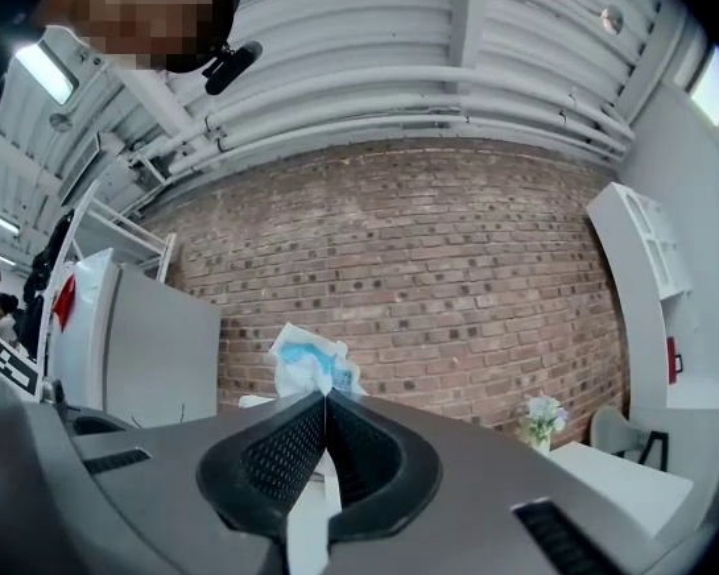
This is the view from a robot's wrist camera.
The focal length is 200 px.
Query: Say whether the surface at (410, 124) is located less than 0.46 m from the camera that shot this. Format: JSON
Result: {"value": false}
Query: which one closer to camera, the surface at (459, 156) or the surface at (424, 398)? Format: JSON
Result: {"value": "surface at (424, 398)"}
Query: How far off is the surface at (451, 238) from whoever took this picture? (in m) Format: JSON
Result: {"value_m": 0.876}
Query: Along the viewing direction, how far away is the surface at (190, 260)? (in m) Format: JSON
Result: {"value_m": 0.928}
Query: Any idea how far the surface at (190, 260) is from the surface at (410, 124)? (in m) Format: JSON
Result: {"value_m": 1.621}
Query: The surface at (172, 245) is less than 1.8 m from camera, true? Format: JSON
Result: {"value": true}
